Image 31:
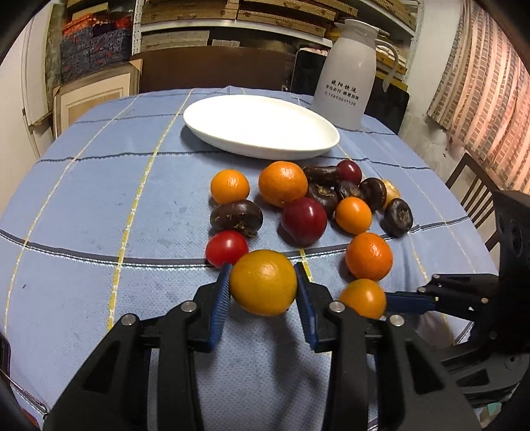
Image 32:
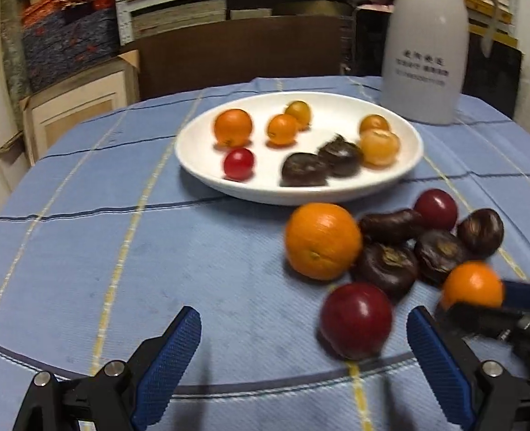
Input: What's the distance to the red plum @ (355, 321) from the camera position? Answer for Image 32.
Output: Maybe 4.8 in.
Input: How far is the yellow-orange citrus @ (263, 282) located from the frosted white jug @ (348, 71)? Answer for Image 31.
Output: It's about 19.0 in.
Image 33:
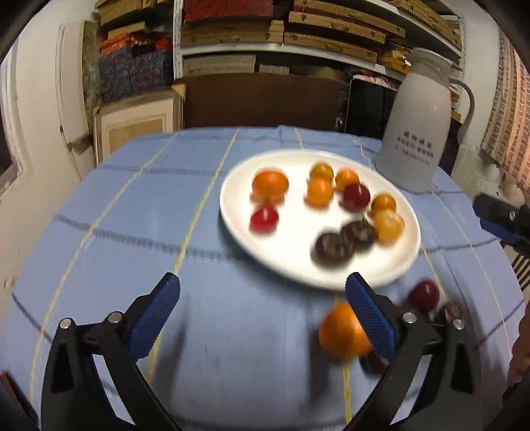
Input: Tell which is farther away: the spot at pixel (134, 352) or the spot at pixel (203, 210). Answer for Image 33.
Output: I think the spot at pixel (203, 210).
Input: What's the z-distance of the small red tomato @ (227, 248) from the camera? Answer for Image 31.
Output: Somewhere near 5.5 in.
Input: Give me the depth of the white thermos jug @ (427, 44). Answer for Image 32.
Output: About 12.3 in.
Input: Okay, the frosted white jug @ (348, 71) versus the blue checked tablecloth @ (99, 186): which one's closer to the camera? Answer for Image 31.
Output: The blue checked tablecloth sits closer.
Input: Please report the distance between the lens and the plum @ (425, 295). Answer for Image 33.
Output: The depth is 5.4 in.
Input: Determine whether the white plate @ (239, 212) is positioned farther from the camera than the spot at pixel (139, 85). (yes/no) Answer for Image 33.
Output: No
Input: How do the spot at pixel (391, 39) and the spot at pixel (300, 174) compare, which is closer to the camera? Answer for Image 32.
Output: Pretty sure it's the spot at pixel (300, 174).
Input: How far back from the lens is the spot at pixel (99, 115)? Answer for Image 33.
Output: Depth: 32.7 in.
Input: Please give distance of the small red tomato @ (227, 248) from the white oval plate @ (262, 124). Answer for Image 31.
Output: Roughly 11.0 in in a straight line.
